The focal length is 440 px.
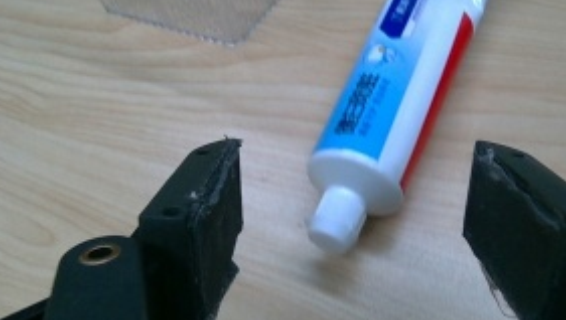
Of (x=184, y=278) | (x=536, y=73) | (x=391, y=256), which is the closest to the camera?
(x=184, y=278)

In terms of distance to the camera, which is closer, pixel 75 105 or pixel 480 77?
pixel 480 77

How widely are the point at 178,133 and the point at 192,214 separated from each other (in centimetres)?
14.4

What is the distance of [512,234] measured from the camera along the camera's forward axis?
0.08m

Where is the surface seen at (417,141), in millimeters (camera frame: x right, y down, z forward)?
(51, -7, 161)

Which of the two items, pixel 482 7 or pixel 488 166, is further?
pixel 482 7

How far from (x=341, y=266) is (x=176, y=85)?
129mm

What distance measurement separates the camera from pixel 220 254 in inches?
3.42

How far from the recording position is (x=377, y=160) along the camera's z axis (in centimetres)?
14.6

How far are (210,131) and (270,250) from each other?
6.9 cm

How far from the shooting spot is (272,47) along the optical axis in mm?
239

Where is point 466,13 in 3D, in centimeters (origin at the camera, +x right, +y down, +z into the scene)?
(8.8, -7.1, 20.2)

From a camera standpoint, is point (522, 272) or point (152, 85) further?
point (152, 85)

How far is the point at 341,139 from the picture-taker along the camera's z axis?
0.498ft

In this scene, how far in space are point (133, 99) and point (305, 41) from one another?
0.311ft

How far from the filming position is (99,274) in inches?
2.55

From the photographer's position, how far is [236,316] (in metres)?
0.16

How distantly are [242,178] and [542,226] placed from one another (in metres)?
0.14

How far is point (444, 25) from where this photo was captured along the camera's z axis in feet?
0.63

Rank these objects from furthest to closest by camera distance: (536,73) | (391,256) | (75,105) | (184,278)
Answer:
(75,105) → (536,73) → (391,256) → (184,278)

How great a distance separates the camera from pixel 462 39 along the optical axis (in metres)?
0.19

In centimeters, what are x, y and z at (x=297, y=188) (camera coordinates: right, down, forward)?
(0.6, 1.2, 18.7)

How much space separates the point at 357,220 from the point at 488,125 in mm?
87
